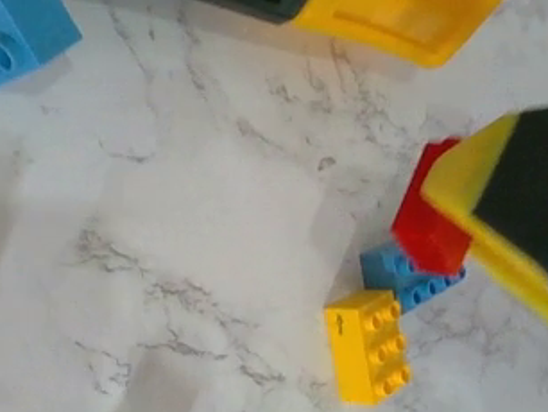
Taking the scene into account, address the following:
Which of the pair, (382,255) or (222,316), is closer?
(222,316)

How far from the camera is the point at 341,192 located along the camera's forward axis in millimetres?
359

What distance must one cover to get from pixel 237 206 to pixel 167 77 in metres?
0.06

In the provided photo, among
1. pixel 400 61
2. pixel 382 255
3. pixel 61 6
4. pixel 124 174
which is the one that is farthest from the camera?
pixel 400 61

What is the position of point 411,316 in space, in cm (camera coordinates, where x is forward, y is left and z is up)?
(40.2, -7.4, -6.1)

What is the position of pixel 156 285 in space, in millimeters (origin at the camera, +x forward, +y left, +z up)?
(264, 45, -30)

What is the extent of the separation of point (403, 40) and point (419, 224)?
0.401 feet

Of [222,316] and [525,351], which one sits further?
[525,351]

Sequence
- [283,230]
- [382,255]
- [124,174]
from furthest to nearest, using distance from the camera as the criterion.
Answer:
[382,255]
[283,230]
[124,174]

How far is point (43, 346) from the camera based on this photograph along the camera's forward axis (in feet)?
0.73

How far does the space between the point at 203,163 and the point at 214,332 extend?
69mm

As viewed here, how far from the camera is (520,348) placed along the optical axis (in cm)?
50.5

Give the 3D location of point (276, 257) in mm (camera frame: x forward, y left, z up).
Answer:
(319, 0, -23)

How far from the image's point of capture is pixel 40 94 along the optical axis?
0.23m

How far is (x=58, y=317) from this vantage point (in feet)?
0.75

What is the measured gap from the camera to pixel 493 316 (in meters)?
0.48

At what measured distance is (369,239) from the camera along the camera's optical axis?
376mm

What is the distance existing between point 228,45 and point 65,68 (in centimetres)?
8.6

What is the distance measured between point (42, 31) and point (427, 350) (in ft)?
0.97

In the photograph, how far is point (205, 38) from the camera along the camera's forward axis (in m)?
0.29

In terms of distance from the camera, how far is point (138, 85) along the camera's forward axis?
0.27 meters

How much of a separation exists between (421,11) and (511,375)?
268 mm

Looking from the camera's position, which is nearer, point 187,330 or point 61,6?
point 61,6
